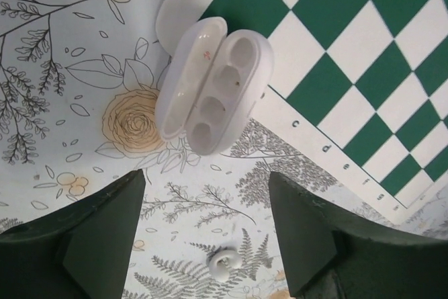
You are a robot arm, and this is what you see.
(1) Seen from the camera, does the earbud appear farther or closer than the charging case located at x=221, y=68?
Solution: farther
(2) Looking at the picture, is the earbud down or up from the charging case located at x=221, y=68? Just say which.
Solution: down
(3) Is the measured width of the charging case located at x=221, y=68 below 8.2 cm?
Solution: yes
